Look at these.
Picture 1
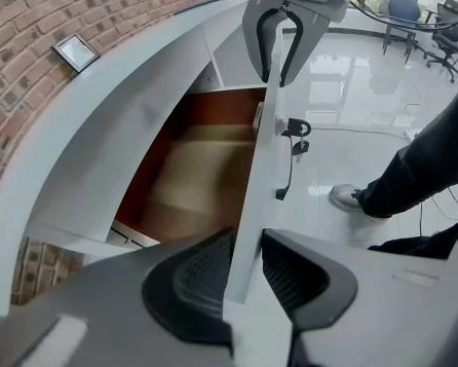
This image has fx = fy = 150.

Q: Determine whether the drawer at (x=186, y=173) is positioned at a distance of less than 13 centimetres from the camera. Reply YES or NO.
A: NO
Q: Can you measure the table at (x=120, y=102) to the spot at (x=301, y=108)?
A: About 108.1 centimetres
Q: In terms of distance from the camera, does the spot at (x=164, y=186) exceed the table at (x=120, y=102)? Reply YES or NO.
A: YES
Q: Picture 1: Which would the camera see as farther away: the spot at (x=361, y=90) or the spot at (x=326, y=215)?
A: The spot at (x=361, y=90)
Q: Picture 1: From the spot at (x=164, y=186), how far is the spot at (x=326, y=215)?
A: About 65.7 centimetres
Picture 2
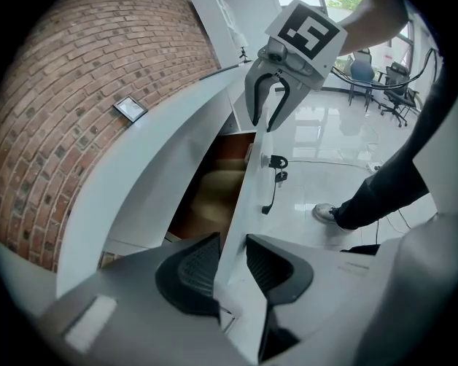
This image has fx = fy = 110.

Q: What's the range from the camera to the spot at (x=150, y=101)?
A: About 46.6 centimetres
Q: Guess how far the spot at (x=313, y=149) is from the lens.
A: About 82.5 centimetres
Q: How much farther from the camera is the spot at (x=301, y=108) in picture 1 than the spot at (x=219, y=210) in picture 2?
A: 61.8 centimetres
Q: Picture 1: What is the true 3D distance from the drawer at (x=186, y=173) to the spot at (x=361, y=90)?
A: About 139.5 centimetres
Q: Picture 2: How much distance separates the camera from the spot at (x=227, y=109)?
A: About 21.7 centimetres
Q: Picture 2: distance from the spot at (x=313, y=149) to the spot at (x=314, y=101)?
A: About 132.3 centimetres
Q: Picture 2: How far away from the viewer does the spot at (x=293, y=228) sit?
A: About 57.7 centimetres
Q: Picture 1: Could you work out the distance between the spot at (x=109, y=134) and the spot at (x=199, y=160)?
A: About 20.2 centimetres
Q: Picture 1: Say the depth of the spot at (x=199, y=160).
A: About 30.5 centimetres
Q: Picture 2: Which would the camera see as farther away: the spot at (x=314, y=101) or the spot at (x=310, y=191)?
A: The spot at (x=314, y=101)
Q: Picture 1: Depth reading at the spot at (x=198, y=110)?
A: About 32.1 centimetres
